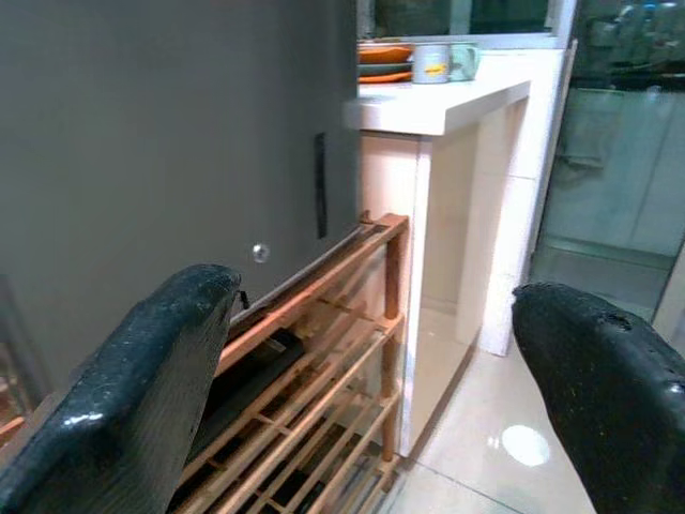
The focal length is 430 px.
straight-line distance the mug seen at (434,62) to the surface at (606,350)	95.0cm
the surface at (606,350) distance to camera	7.0cm
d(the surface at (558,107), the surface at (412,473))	89.2cm
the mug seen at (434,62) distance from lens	91.1cm
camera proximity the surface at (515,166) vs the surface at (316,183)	the surface at (316,183)
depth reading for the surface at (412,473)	91.6cm
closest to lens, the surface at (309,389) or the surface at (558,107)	the surface at (309,389)
